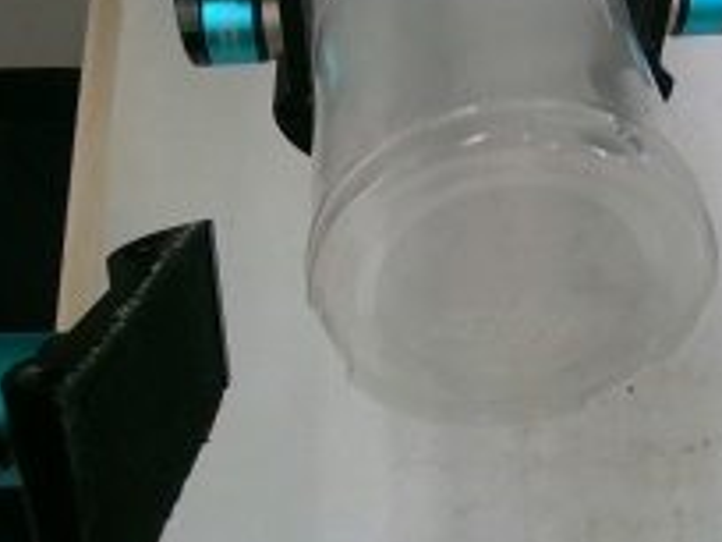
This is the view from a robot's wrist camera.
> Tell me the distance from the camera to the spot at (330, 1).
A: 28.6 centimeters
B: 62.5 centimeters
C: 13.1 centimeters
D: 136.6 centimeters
C
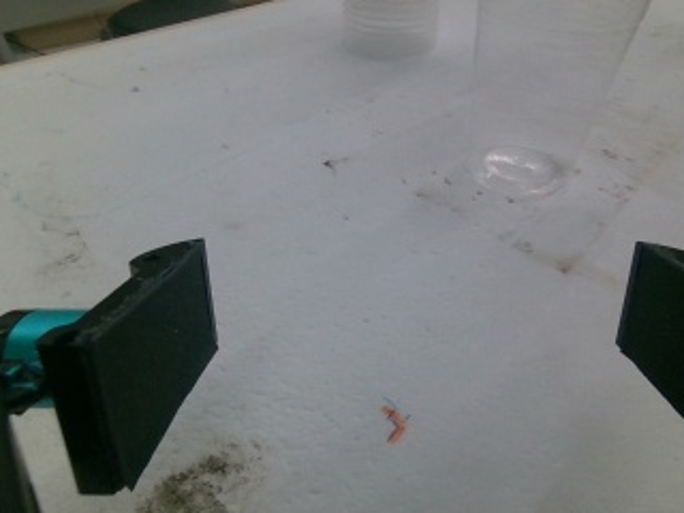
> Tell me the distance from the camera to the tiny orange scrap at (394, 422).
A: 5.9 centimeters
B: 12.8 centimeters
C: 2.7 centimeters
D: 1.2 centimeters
B
